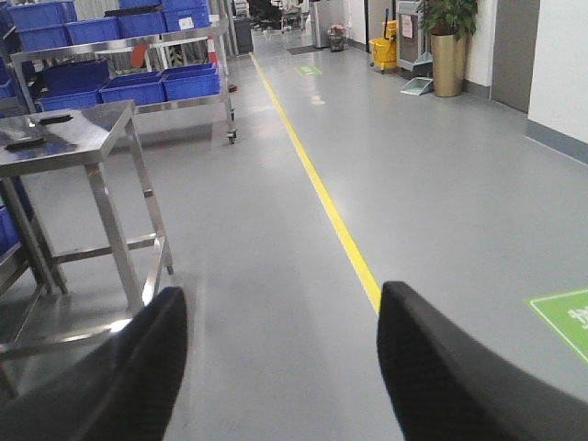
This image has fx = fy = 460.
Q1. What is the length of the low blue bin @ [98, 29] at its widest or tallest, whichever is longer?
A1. 33.8 cm

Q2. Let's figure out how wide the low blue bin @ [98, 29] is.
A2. 17.3 cm

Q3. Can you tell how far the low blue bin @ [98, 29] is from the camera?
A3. 336.2 cm

